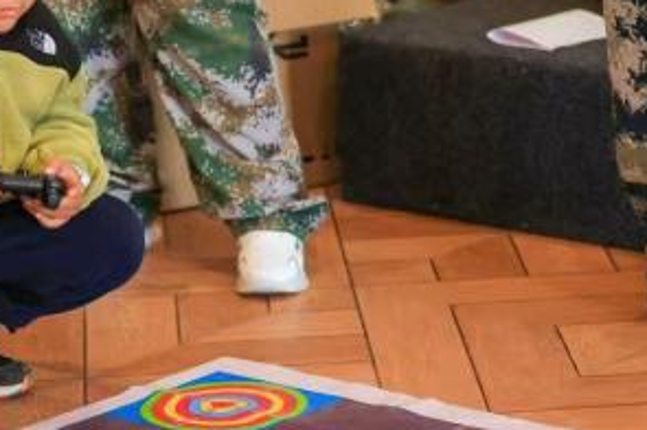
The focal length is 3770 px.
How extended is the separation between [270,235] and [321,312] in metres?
0.20

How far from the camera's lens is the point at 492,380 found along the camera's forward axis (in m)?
4.63

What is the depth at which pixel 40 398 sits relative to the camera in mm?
4621

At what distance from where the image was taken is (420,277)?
5.37 m

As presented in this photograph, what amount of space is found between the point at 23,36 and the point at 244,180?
0.94 metres

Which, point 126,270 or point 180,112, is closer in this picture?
point 126,270

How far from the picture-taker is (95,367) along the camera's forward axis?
481cm

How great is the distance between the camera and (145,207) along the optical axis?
5.75 metres

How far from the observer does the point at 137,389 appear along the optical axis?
15.1 feet

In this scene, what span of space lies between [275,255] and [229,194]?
0.51ft

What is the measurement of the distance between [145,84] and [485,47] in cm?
52

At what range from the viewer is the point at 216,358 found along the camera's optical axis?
4815mm

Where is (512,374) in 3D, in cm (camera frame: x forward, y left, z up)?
(467, -23, -20)

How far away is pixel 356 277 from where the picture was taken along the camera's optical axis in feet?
17.7

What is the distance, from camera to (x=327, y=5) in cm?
612

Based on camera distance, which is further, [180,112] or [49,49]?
[180,112]

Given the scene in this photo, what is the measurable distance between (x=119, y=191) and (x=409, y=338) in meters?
0.89

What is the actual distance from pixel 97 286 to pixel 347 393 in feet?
1.10

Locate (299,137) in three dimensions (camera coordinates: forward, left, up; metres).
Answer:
(6.21, 0.04, 0.13)

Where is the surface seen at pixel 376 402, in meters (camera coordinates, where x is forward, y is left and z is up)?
(4.47, -0.06, -0.22)
